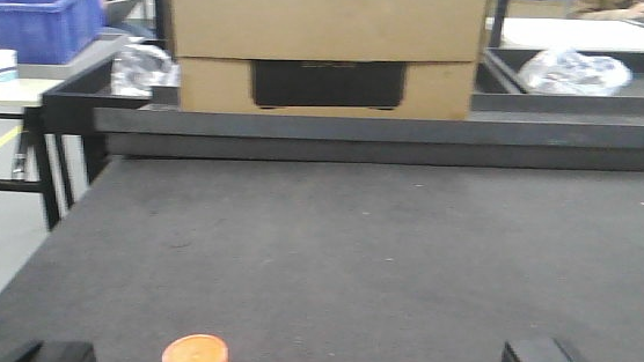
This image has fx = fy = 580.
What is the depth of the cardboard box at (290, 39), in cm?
87.0
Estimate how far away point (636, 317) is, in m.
0.599
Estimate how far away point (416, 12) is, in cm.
85.0
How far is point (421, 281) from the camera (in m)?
0.647
